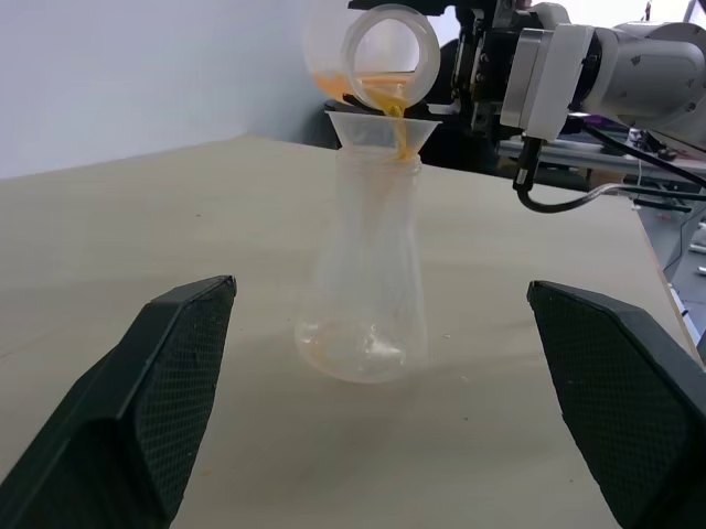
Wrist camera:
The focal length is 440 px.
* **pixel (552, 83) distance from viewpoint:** 0.232 m
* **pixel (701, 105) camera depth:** 0.271 m
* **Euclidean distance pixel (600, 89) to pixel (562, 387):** 0.246 m
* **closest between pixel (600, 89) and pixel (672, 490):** pixel (672, 490)
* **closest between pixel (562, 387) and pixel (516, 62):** pixel (562, 387)
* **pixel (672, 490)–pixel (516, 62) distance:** 0.225 m
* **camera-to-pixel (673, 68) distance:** 0.259 m
